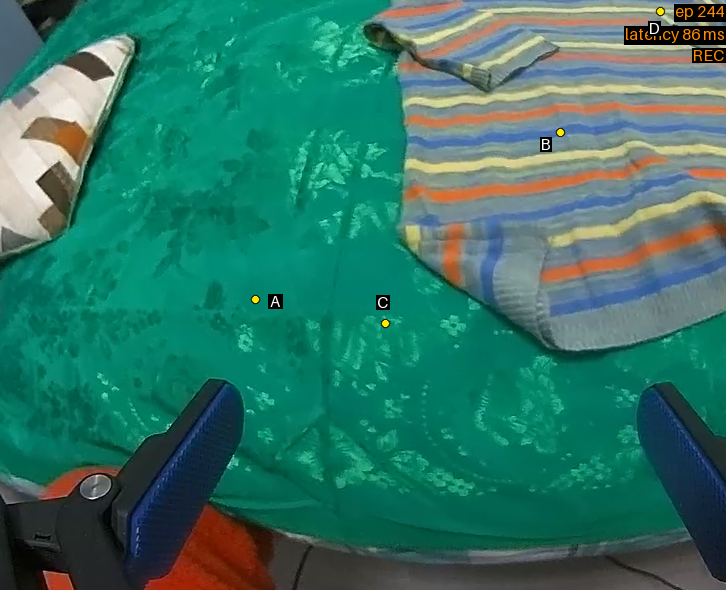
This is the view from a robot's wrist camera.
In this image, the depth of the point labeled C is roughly 306 millimeters.
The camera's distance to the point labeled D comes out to 388 millimeters.
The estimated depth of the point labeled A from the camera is 341 millimeters.
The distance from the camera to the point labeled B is 342 millimeters.
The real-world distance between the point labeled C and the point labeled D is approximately 471 millimeters.
